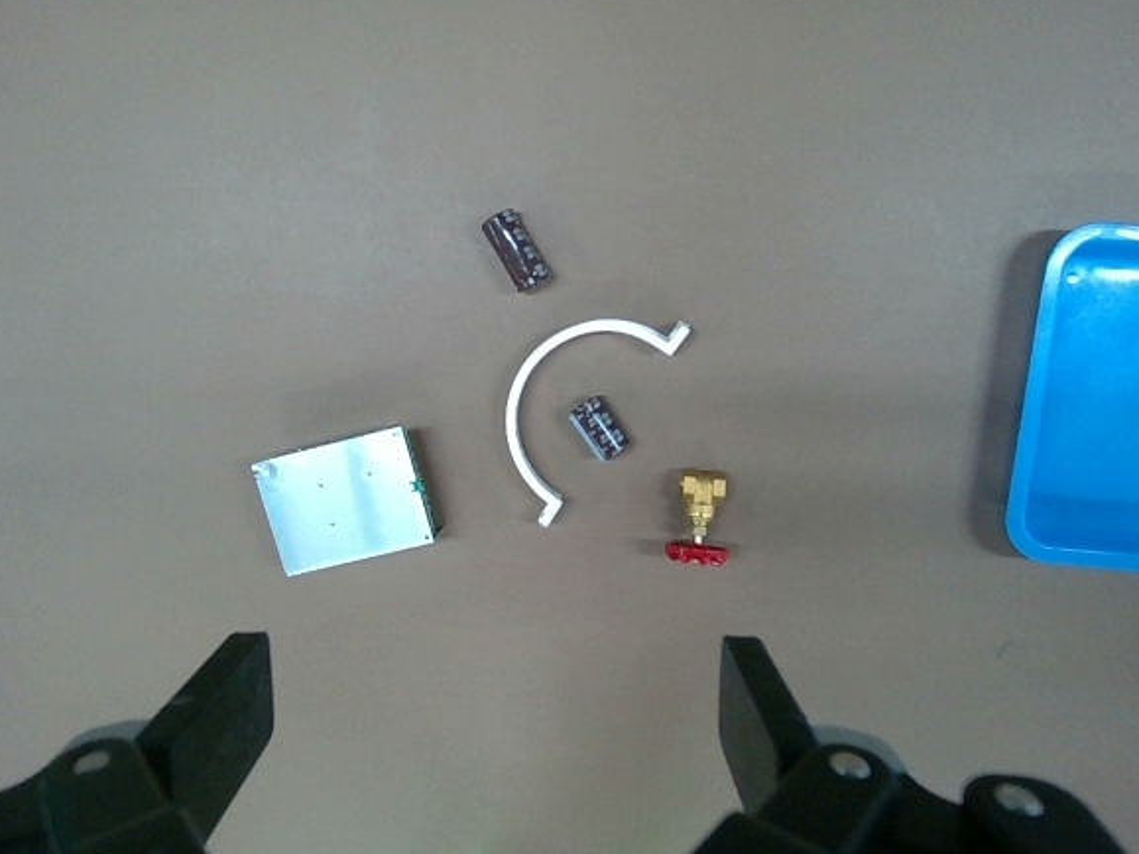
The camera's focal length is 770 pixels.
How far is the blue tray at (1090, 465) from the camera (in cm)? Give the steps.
Physical size ≈ 26.0 cm
Edges: (1086, 227), (1086, 563)
Apparent size = 563 - 227 = 336 px
Depth = focal length * physical size / apparent size = 770 * 26.0 / 336 = 59.6 cm
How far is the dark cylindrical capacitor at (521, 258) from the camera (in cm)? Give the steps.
Physical size ≈ 6.4 cm
Edges: (497, 216), (538, 287)
Apparent size = sqrt((538 - 497)^2 + (287 - 216)^2) = 82 px
Depth = focal length * physical size / apparent size = 770 * 6.4 / 82 = 60.1 cm
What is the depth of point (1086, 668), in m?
0.64
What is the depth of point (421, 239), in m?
0.62
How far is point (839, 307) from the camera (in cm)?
61.0
